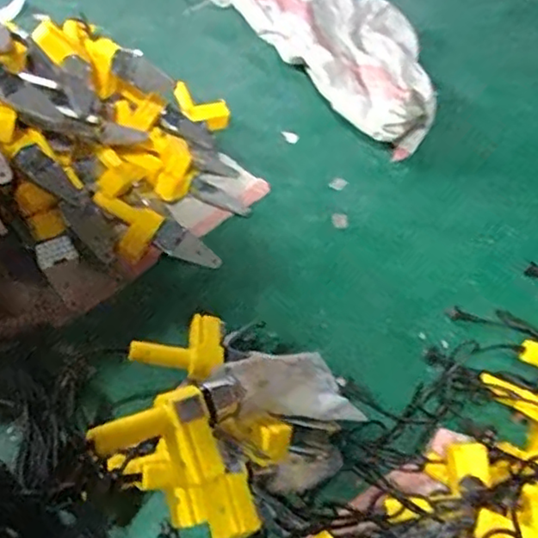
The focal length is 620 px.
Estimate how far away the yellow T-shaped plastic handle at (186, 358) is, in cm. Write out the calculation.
Opposite edges: (128, 348), (224, 348)
Actual size ≈ 16.2 cm
Size in the image = 224 - 128 = 96 px
Depth = focal length * actual size / size in the image = 620 * 16.2 / 96 = 104.6 cm
